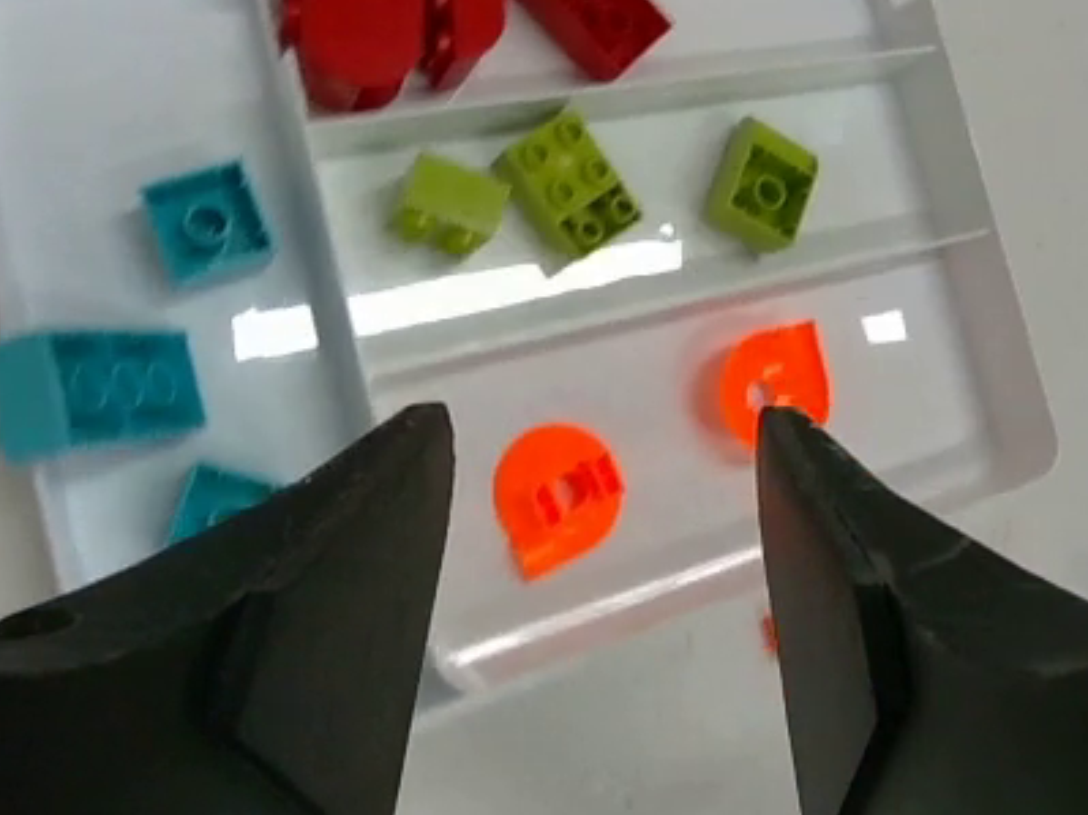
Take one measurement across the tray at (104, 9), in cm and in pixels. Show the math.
Real size ≈ 35.7 cm
Opposite edges: (1, 332), (962, 118)
Apparent size = sqrt((962 - 1)^2 + (332 - 118)^2) = 985 px
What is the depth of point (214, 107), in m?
0.35
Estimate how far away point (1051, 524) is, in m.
0.47
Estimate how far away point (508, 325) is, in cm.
37.8
